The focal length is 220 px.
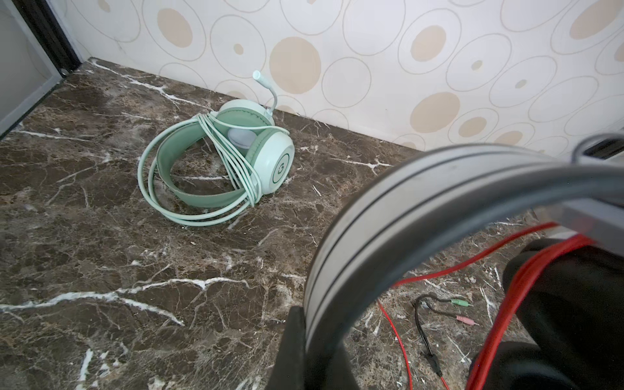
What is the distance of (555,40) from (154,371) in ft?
2.478

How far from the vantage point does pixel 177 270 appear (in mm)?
296

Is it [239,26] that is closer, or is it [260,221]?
[260,221]

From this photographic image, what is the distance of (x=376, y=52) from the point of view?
1.358 feet

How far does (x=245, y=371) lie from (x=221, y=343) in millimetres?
43

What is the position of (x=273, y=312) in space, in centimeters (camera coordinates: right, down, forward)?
(-4.9, 15.2, 30.4)

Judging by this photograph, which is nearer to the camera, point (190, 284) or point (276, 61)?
point (190, 284)

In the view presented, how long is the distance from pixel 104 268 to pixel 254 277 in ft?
0.607

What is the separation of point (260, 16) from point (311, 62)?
113mm

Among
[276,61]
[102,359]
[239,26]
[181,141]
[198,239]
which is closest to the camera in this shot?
[102,359]

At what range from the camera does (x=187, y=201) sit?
314 mm

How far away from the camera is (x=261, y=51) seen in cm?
42.0

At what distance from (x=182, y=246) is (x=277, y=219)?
0.143m

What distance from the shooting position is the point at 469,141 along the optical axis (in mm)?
566

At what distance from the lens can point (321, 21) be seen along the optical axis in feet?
1.243

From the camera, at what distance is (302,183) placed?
42.5 cm

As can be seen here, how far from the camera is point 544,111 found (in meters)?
0.488

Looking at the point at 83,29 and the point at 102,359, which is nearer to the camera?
the point at 102,359

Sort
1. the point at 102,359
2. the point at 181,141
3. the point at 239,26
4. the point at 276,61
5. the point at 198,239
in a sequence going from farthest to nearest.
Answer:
the point at 276,61 → the point at 239,26 → the point at 181,141 → the point at 198,239 → the point at 102,359

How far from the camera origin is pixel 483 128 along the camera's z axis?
1.752ft

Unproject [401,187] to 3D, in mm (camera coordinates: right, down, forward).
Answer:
(27, -2, 63)

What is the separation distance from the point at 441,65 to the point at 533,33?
139 mm

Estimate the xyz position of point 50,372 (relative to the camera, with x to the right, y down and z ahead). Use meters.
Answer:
(-0.264, 0.169, 0.222)
